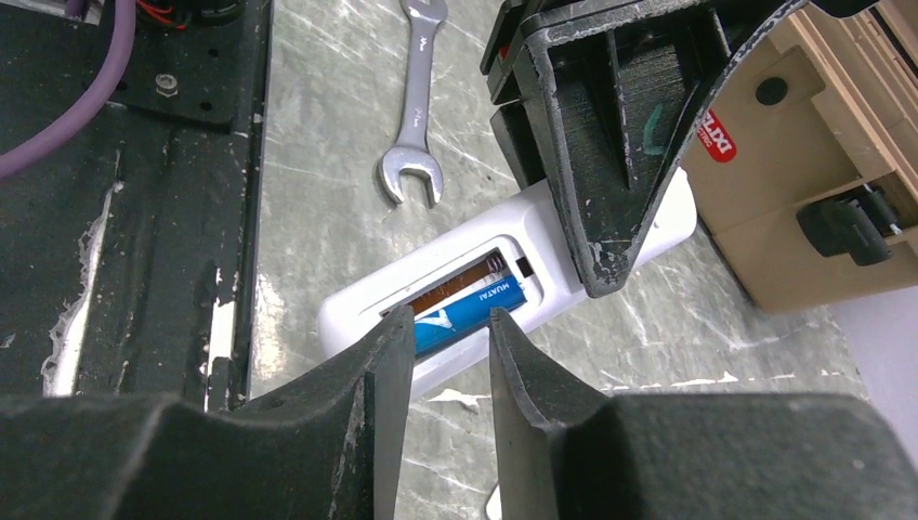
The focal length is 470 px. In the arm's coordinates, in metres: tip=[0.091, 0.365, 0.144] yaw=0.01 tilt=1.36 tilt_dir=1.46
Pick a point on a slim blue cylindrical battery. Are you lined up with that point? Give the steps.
Slim blue cylindrical battery: at (447, 324)
Spot straight below the gripper: (447, 318)
Gap right in the picture ≈ 0.001 m
Gap up in the picture ≈ -0.001 m
Picture right, in the arm's axes = (cos(yaw), sin(yaw)) = (cos(0.01), sin(0.01)) = (1.000, 0.010)
Picture up, in the arm's axes = (-sin(yaw), cos(yaw)) = (-0.010, 1.000)
Move = gap right × picture right + gap up × picture up = 0.001 × (1.000, 0.010) + (-0.001) × (-0.010, 1.000) = (0.001, -0.001) m
Target = tip + move = (0.091, 0.365) + (0.001, -0.001) = (0.092, 0.364) m
Length of the move = √(0.001² + (-0.001)²) = 0.001 m
Lined up (within 0.02 m)? 0.001 < 0.02, so yes
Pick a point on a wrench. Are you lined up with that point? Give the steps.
Wrench: at (409, 157)
Spot straight below the gripper: (447, 318)
Gap right in the picture ≈ 0.031 m (as if seen from straight overhead; perspective puts the point's pixel left of the landing spot)
Gap up in the picture ≈ 0.162 m
Picture right, in the arm's axes = (cos(yaw), sin(yaw)) = (cos(0.01), sin(0.01)) = (1.000, 0.010)
Picture up, in the arm's axes = (-sin(yaw), cos(yaw)) = (-0.010, 1.000)
Move = gap right × picture right + gap up × picture up = 0.031 × (1.000, 0.010) + 0.162 × (-0.010, 1.000) = (0.029, 0.162) m
Target = tip + move = (0.091, 0.365) + (0.029, 0.162) = (0.120, 0.527) m
Length of the move = √(0.029² + 0.162²) = 0.165 m
Lined up (within 0.02 m)? 0.165 ≥ 0.02, so no
